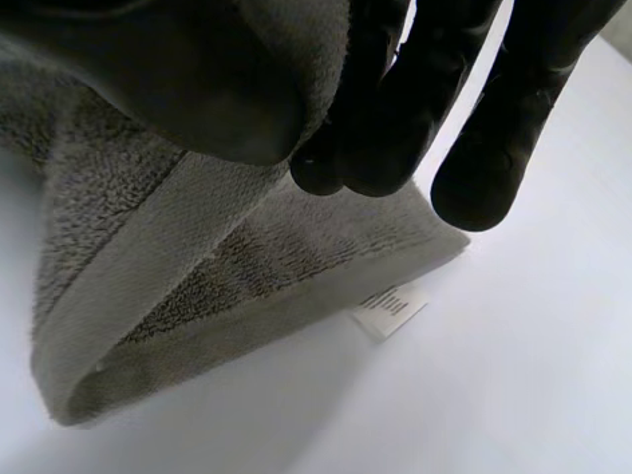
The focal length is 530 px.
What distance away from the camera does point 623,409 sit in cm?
29.3

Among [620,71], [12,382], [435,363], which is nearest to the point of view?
[12,382]

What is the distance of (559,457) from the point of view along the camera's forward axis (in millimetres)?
260

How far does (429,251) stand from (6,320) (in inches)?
8.06

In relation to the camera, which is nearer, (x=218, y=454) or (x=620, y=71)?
(x=218, y=454)

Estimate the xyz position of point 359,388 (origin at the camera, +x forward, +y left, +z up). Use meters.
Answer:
(0.238, -0.019, -0.068)

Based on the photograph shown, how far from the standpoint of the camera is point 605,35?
2.043ft

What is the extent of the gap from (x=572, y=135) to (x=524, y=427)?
285 mm

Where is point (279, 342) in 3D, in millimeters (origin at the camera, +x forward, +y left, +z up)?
(226, 16, -45)

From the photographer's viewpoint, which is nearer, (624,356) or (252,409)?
(252,409)

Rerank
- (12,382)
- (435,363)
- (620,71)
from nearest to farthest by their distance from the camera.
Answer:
(12,382) < (435,363) < (620,71)

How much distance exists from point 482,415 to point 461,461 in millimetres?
27

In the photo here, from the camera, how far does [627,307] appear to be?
0.344m

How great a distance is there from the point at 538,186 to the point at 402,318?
181mm

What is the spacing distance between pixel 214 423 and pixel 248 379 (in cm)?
2.2

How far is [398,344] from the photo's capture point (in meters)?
0.259

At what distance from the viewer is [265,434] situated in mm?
212

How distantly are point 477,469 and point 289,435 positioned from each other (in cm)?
9.1

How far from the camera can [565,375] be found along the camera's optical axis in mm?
290

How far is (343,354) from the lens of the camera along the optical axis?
0.243 meters

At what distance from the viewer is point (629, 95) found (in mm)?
555

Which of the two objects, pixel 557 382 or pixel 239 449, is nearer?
pixel 239 449

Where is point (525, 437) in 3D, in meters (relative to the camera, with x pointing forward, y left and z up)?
(0.259, -0.102, -0.098)
